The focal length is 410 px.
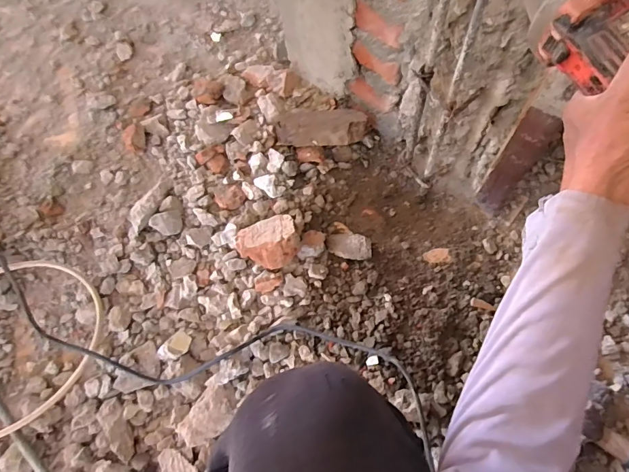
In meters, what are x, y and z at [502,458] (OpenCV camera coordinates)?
(0.123, 0.146, 0.259)

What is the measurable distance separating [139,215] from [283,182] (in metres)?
0.239

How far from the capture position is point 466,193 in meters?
0.720

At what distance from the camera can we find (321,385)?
0.259m

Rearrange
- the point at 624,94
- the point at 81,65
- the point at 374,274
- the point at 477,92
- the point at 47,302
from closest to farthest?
the point at 624,94, the point at 477,92, the point at 374,274, the point at 47,302, the point at 81,65

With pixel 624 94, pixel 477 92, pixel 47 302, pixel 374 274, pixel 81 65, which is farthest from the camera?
pixel 81 65

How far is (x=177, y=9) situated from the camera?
936 mm

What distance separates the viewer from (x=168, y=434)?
60.4 centimetres

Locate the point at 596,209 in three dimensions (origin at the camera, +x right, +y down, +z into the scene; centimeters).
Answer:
(19.3, -1.8, 26.4)

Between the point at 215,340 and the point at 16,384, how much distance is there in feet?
0.944

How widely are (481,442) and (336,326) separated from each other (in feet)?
1.107

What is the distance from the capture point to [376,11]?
553 mm

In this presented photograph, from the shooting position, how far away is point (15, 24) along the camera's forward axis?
0.930 meters

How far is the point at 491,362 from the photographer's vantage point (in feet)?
0.942

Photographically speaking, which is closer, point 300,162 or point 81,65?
point 300,162

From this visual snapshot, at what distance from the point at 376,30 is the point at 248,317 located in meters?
0.466

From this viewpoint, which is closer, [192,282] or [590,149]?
[590,149]

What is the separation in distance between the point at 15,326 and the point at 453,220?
73.9 cm

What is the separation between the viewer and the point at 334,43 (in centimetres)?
66.5

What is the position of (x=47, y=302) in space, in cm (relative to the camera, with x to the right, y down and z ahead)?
(-42.6, 10.7, 70.5)

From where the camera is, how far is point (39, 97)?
870 mm

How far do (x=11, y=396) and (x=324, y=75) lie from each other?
70.1 centimetres
